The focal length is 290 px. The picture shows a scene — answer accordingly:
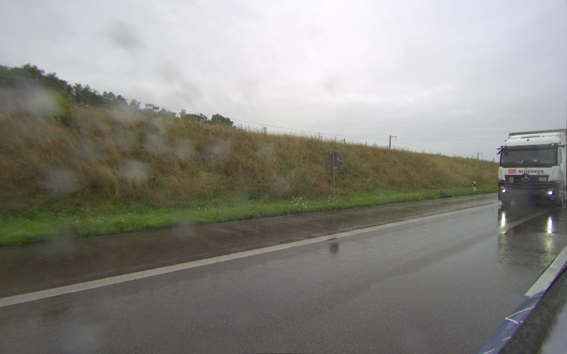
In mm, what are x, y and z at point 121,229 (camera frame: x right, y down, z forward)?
(-4112, 1387, 7607)

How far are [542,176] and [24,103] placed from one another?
78.7 ft

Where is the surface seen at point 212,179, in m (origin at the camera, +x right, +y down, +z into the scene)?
(-3.16, 0.27, 13.77)

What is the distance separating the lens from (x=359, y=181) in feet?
69.6

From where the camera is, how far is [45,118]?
1288 cm

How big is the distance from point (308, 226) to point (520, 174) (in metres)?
11.8

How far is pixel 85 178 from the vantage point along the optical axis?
10.3 meters

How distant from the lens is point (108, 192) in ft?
34.4

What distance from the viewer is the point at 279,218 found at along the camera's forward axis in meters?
11.2

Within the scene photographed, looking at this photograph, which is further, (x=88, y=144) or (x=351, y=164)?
(x=351, y=164)

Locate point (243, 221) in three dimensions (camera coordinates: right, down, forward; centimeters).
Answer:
(-121, 156, 992)

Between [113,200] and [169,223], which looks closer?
[169,223]

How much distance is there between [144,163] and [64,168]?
9.53ft

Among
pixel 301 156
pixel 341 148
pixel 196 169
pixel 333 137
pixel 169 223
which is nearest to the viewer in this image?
pixel 169 223

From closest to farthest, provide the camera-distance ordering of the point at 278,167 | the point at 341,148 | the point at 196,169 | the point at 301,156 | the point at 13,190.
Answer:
the point at 13,190
the point at 196,169
the point at 278,167
the point at 301,156
the point at 341,148

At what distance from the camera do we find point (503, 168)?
15641mm

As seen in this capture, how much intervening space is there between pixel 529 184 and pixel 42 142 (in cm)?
2145

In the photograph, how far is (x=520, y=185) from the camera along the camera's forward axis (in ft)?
49.6

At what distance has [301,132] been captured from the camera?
23.4 m

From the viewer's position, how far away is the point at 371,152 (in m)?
27.3

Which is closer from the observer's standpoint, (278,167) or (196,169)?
(196,169)

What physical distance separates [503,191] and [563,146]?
3.19 meters

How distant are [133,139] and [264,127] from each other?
932 cm
